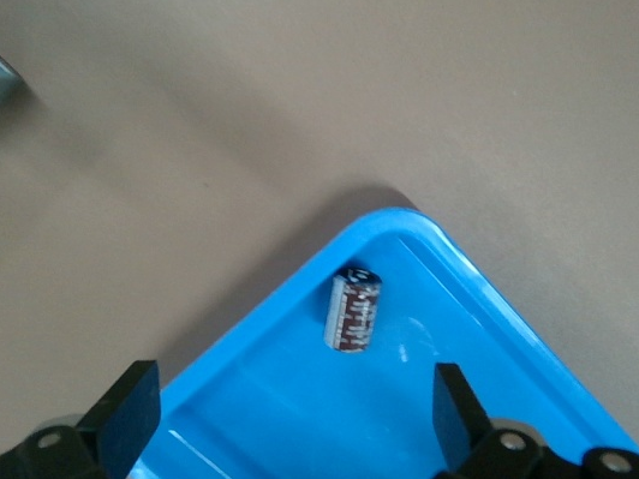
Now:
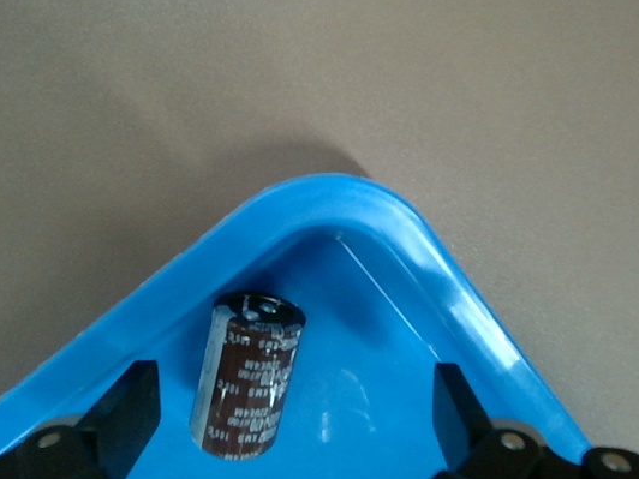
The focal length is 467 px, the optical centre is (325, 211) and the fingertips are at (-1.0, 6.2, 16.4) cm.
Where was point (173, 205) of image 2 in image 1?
[309, 224]
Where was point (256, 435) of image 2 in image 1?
[360, 339]
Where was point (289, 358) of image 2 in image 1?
[375, 300]
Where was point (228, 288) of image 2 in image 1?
[339, 266]
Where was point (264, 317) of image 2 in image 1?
[361, 280]
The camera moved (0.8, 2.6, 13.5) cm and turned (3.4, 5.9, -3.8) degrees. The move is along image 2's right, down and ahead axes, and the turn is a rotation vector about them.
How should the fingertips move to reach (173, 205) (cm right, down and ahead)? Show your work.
In image 1: (309, 224)
Lens distortion: small
With the camera's turn undone = (309, 224) rotated by (-3.4, -5.9, 3.8) degrees = (259, 249)
Disparity in x = 259 - 173 = 86 px
Pixels from centre = 259 - 325 = -66 px
Depth = (focal length * move right - pixels from centre * move ahead) / disparity = (467 * 0.8 - (-66) * 13.5) / 86 = (373.6 - (-891)) / 86 = 1264.6 / 86 = 14.7 cm
Right of the camera = (x - centre x) * depth / focal length = (173 - 325) * 14.7 / 467 = -4.8 cm
Down from the camera = (y - centre y) * depth / focal length = (205 - 211) * 14.7 / 467 = -0.2 cm
Offset = (right, down, depth) - fingertips = (-4.8, -0.2, 14.7) - (-1.0, 6.2, 16.4) = (-3.8, -6.4, -1.7) cm
Between the fingers? no
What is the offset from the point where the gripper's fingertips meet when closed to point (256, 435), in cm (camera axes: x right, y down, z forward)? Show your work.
In image 1: (360, 339)
Lens distortion: small
With the camera's turn undone = (360, 339) rotated by (-3.4, -5.9, 3.8) degrees = (302, 370)
Disparity in y = 370 - 435 = -65 px
Pixels from centre = 370 - 211 = 159 px
Depth = (focal length * move down - pixels from centre * move ahead) / disparity = (467 * 2.6 - 159 * 13.5) / (-65) = (1214.2 - 2146.5) / (-65) = -932.3 / (-65) = 14.3 cm
Right of the camera = (x - centre x) * depth / focal length = (256 - 325) * 14.3 / 467 = -2.1 cm
Down from the camera = (y - centre y) * depth / focal length = (435 - 211) * 14.3 / 467 = 6.9 cm
Offset = (right, down, depth) - fingertips = (-2.1, 6.9, 14.3) - (-1.0, 6.2, 16.4) = (-1.1, 0.7, -2.1) cm
Between the fingers? yes
